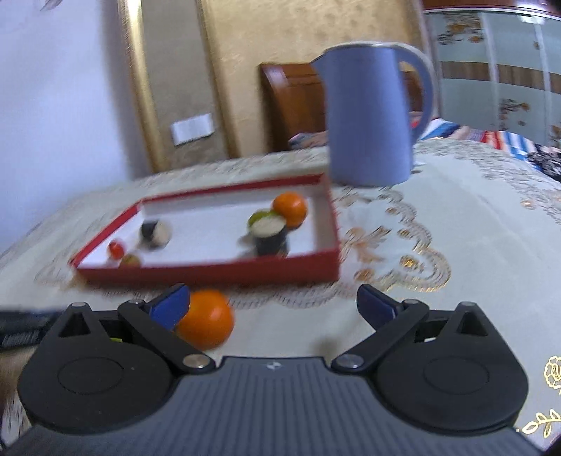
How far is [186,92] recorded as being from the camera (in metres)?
0.98

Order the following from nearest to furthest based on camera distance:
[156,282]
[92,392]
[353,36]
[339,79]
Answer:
[92,392] → [156,282] → [339,79] → [353,36]

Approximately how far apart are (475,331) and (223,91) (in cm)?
122.0

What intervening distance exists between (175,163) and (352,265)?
0.99 metres

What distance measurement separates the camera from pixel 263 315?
0.20 meters

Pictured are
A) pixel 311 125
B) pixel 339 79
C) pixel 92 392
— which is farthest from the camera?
pixel 311 125

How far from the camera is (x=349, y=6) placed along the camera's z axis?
1419 mm

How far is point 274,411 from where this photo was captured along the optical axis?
0.04 m

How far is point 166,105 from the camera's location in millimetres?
946

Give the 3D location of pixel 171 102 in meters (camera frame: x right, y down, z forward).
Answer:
(-0.424, -0.500, 0.958)

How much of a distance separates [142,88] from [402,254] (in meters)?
1.06

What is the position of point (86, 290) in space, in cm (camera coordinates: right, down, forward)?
(-23.7, 8.7, 26.3)

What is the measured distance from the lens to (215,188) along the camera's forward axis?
1.316 feet

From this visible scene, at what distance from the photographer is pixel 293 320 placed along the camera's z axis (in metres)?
0.19

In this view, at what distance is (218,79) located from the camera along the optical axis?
3.399ft

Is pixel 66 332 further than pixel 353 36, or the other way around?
pixel 353 36

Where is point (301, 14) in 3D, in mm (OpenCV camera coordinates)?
(176, -1278, 1229)

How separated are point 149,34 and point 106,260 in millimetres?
1011

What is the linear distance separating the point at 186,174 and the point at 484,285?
679 mm

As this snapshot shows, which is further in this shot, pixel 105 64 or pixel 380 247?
pixel 105 64

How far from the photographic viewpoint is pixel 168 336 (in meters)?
0.07

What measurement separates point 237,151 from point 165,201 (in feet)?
2.76

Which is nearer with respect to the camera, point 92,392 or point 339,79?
point 92,392
